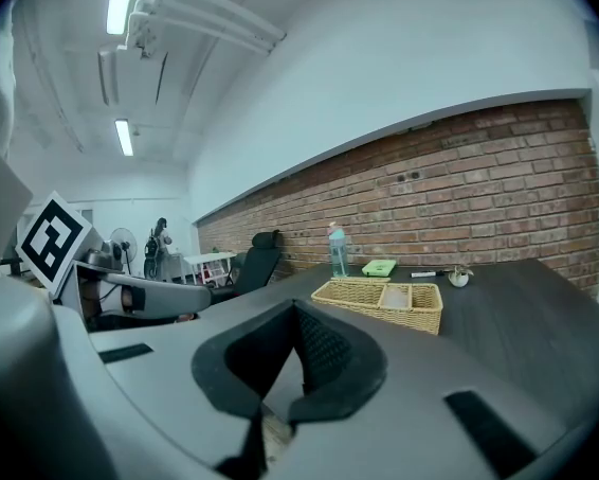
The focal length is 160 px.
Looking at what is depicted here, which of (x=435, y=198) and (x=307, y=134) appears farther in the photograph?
(x=307, y=134)

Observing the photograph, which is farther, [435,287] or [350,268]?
[350,268]

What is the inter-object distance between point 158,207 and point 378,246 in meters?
4.782

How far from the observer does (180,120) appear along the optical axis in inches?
82.24

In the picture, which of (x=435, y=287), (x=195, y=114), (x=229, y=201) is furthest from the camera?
(x=195, y=114)

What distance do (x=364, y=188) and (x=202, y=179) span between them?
2.964m

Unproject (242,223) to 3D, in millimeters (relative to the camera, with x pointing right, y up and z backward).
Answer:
(-703, 204, -1912)

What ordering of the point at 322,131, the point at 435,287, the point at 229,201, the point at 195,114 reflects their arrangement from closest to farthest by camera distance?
the point at 435,287, the point at 322,131, the point at 229,201, the point at 195,114

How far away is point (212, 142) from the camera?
2138 mm

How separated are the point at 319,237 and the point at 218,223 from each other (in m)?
2.135

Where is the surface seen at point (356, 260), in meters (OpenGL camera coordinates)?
(0.345, -0.126, -0.949)

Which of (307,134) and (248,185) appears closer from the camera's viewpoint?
(307,134)

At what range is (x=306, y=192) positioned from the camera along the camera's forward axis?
1142 millimetres

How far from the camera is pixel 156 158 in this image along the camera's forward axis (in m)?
3.051

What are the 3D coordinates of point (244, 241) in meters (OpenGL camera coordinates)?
(-0.676, -0.019, -1.932)

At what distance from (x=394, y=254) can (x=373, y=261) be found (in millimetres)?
119

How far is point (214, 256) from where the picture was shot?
2072 mm

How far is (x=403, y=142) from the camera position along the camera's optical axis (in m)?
0.640

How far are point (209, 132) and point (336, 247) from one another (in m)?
3.005

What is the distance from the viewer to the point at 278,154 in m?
1.089

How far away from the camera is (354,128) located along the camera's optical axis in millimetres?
678

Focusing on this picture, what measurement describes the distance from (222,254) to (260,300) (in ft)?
6.021

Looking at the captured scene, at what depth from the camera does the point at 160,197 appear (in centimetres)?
326.6
